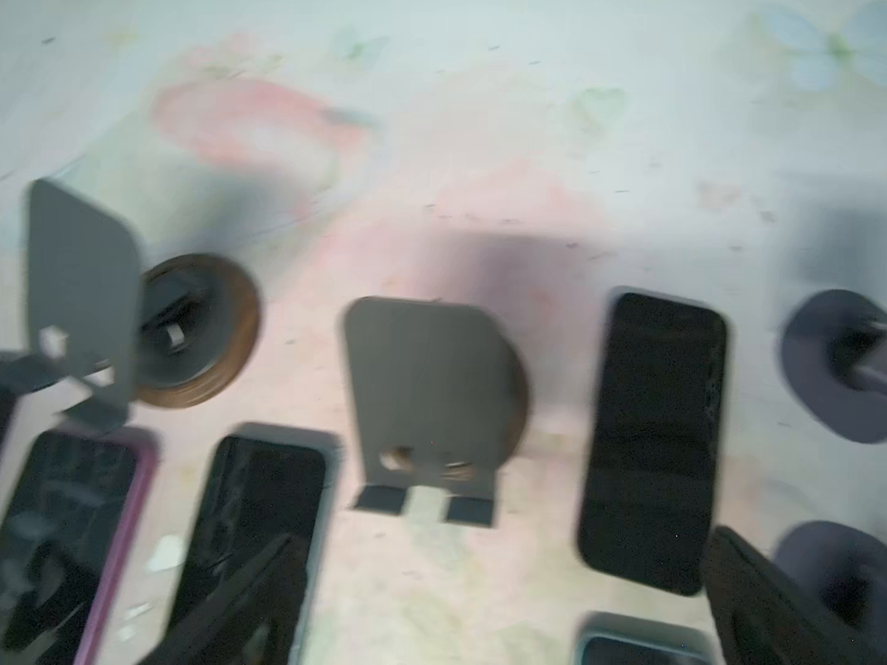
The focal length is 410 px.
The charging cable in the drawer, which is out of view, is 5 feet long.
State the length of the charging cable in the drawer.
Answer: 5 feet
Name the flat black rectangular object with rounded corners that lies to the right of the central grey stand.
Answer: A phone
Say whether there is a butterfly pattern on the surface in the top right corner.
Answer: Yes, there is a butterfly pattern in the top right corner.
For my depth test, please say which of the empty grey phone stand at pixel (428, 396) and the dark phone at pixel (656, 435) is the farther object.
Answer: the dark phone
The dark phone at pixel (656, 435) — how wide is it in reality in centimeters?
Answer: 7.0 cm
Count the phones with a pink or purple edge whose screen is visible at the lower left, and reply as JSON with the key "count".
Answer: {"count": 1}
